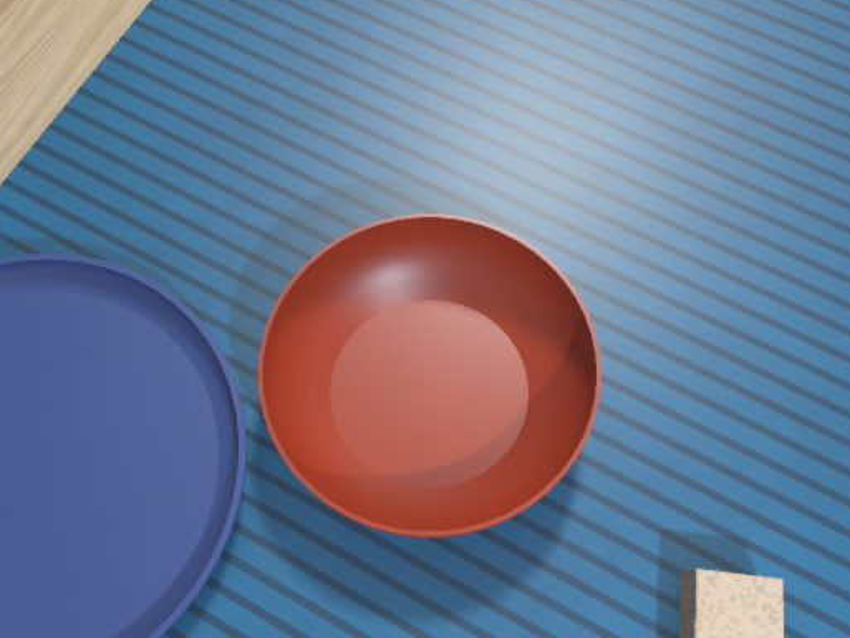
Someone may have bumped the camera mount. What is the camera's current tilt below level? 67 deg.
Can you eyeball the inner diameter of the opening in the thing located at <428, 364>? 17 centimeters.
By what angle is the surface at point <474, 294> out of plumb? 58 deg.
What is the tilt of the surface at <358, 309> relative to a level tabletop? 32 deg.
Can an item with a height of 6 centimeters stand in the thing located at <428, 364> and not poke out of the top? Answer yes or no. No.
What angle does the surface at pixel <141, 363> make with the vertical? 90 deg.
